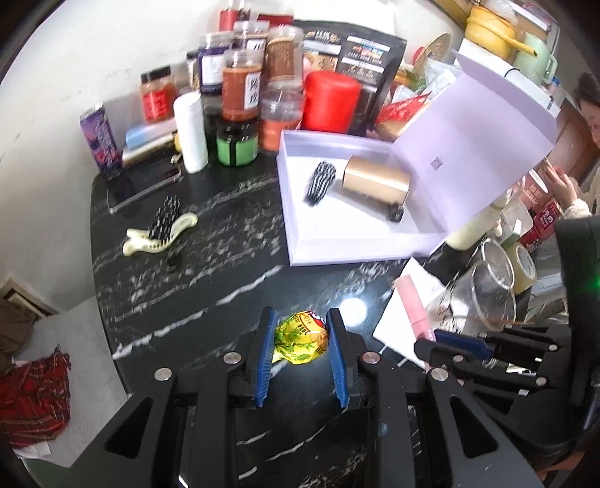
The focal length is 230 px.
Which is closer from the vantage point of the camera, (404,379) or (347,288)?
(404,379)

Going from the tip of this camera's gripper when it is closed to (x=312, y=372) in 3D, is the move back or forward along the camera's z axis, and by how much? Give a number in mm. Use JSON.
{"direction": "forward", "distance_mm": 91}

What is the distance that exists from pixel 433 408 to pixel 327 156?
422 mm

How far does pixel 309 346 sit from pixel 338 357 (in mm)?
23

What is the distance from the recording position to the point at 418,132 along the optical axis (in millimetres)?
335

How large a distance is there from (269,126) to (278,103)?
1.81 inches

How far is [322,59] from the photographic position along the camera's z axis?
34.8 cm

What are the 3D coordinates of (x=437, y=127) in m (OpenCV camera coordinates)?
(0.238, -0.216, 0.298)

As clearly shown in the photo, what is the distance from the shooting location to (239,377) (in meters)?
0.07

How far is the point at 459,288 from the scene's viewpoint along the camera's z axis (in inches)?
7.82

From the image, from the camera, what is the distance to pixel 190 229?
0.29m

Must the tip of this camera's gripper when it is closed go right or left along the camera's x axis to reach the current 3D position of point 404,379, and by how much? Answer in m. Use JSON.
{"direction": "right", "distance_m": 0.037}

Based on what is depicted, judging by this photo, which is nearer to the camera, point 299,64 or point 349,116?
point 299,64

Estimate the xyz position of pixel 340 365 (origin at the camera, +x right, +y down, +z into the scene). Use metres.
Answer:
(0.015, 0.040, 0.074)

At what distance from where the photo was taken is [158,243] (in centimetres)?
25.5

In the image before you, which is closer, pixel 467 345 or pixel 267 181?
pixel 467 345

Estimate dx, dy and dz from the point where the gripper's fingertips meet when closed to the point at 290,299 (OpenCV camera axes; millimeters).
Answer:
(-10, 18, 132)

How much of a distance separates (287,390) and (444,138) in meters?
0.42

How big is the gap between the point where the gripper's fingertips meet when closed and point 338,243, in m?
0.14

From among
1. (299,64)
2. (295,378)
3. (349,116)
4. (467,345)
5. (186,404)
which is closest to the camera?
(186,404)

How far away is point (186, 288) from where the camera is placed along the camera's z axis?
0.818 ft

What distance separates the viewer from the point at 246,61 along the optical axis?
0.781 feet

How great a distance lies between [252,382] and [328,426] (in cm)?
19.2

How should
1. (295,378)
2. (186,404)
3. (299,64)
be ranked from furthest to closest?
1. (299,64)
2. (295,378)
3. (186,404)

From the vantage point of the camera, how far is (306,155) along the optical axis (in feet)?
1.30

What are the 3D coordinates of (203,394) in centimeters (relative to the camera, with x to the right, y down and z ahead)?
(-2.8, 4.2, 5.5)

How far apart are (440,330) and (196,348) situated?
23.8 centimetres
